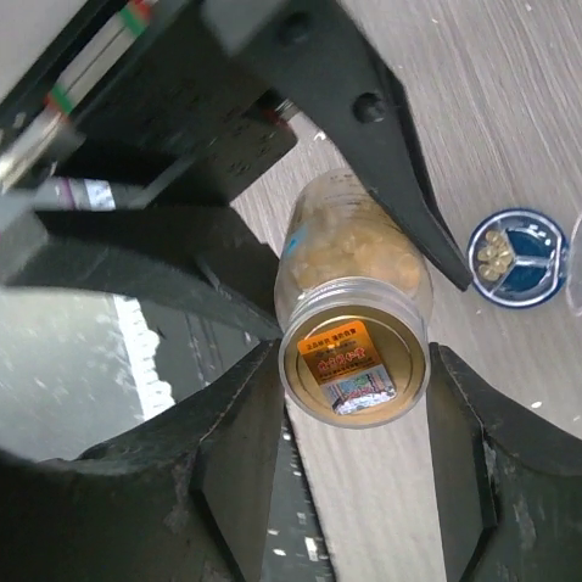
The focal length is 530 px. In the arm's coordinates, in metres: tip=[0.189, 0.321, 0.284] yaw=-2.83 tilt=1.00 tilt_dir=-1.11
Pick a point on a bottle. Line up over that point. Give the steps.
Bottle: pixel (353, 297)
Where the gripper would land: (351, 353)
Gap right in the picture ≈ 0.006 m
Gap up in the picture ≈ 0.014 m
Picture right, in the arm's axes = (cos(yaw), sin(yaw)) = (cos(-2.83), sin(-2.83)) = (-0.952, -0.307)
Picture up, in the arm's axes = (-sin(yaw), cos(yaw)) = (0.307, -0.952)
Move = gap right · picture right + gap up · picture up = 0.006 · (-0.952, -0.307) + 0.014 · (0.307, -0.952) = (-0.001, -0.015) m
Goal = tip + move = (0.189, 0.321) + (-0.001, -0.015) = (0.188, 0.306) m
Length of the move = √((-0.001)² + (-0.015)²) = 0.015 m
Lined up to begin with (within 0.02 m)? 0.015 < 0.02, so yes
